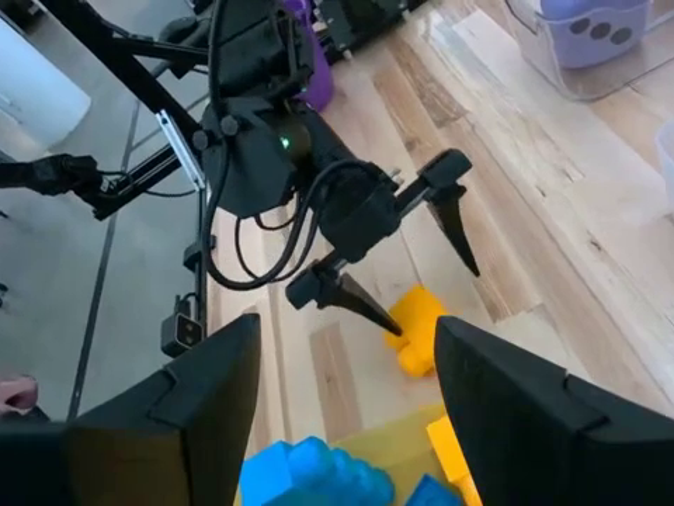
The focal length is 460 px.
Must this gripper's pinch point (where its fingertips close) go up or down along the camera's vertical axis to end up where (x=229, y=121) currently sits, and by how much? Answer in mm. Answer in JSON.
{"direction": "up", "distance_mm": 103}

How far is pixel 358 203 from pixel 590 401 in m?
0.26

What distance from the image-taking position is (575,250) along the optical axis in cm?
40.3

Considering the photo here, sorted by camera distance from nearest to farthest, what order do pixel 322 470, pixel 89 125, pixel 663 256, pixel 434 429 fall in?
1. pixel 322 470
2. pixel 434 429
3. pixel 663 256
4. pixel 89 125

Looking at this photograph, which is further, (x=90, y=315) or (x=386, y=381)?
(x=90, y=315)

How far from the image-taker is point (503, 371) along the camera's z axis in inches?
3.05

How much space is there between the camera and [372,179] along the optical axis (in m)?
0.33

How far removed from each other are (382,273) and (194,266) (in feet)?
1.04

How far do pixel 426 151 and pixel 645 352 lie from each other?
31.3 cm

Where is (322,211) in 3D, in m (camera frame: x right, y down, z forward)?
(-0.011, -0.030, 0.338)

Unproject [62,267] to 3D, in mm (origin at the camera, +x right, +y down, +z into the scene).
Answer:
(-1800, 96, 2876)

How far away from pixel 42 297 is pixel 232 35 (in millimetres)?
3067

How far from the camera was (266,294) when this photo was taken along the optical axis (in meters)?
0.56

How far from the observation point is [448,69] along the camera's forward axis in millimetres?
619

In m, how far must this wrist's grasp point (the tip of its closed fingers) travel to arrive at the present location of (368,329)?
0.36

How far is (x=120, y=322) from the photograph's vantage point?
2223mm

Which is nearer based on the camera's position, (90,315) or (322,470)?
(322,470)

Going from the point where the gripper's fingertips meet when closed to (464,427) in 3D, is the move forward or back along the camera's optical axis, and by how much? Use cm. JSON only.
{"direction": "back", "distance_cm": 1.8}

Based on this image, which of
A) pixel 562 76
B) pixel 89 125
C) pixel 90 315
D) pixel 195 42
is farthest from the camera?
pixel 89 125

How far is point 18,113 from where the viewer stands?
3.78 metres

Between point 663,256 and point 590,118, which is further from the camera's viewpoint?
point 590,118

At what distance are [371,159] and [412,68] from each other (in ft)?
0.55

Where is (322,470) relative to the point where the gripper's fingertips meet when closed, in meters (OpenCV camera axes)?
(-0.013, 0.114, 0.170)

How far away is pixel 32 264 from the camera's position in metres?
3.13

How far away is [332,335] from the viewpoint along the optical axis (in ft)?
1.57

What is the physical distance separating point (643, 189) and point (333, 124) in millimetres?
410

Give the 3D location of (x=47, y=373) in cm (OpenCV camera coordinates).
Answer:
(-153.0, 63.4, 230.2)
